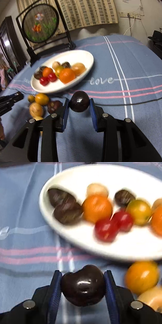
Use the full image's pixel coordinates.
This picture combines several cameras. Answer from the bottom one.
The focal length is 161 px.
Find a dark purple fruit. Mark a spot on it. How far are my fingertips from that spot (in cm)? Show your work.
Where the fingertips would meet: pixel (81, 275), depth ≈ 13.1 cm
Dark purple fruit: pixel (83, 289), depth ≈ 10.4 cm
Ahead = object depth − fingertip depth = 10.4 − 13.1 = -2.7 cm
Right of the fingertips ≈ 0.1 cm
Down from the fingertips ≈ 0.3 cm
Distance = √(ahead² + right² + down²) = √((-2.7)² + 0.1² + 0.3²) = 2.7 cm
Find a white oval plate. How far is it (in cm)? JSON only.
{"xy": [71, 238], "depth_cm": 17.6}
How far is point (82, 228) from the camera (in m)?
0.229
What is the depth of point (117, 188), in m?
0.315
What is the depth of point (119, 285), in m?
0.174
